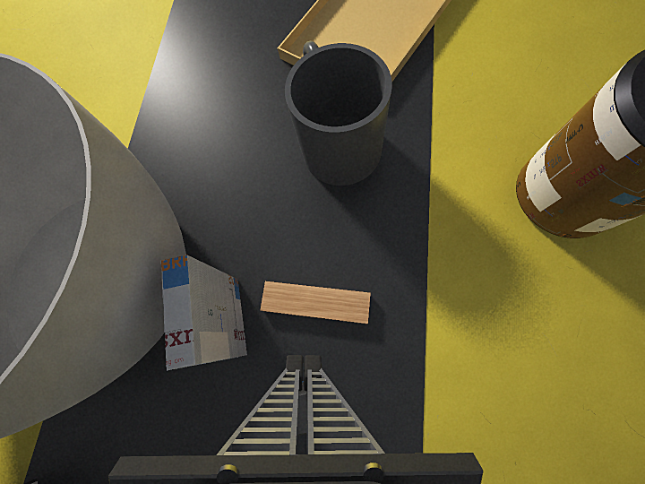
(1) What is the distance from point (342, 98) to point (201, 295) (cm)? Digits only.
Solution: 19.0
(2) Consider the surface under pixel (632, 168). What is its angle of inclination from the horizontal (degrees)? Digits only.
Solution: 90
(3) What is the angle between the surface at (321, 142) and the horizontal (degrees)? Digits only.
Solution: 90
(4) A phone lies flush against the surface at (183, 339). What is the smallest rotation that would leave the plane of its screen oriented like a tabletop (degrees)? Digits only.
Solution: 0
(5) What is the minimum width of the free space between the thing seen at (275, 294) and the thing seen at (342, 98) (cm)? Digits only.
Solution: 8.9
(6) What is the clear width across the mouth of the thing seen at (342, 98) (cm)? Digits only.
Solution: 6.2
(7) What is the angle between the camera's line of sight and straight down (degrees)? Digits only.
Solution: 17
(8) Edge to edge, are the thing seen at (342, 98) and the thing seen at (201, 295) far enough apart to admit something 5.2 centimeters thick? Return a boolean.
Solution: true
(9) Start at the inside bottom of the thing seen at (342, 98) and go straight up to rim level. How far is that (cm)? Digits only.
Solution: 7.1
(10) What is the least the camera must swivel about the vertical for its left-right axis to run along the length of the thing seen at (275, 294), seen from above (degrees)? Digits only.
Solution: 7
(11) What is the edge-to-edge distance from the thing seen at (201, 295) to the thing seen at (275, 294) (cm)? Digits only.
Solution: 1.7
